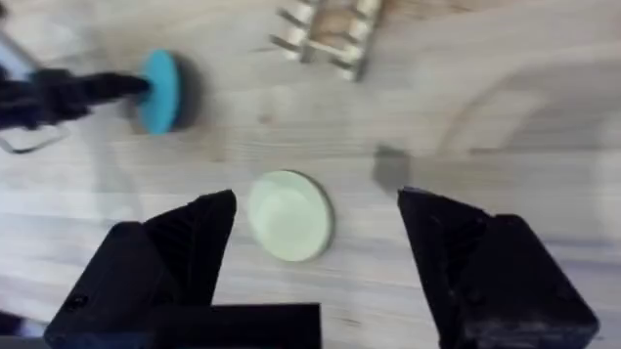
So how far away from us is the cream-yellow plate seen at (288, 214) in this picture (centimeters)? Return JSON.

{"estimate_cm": 45}

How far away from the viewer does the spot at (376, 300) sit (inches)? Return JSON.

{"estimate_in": 17}

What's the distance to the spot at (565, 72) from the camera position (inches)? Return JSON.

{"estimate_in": 12}

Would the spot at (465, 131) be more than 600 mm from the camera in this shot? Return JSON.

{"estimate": false}

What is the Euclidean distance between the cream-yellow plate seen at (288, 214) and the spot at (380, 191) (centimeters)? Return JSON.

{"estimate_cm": 12}

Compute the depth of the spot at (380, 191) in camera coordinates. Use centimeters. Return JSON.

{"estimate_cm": 40}

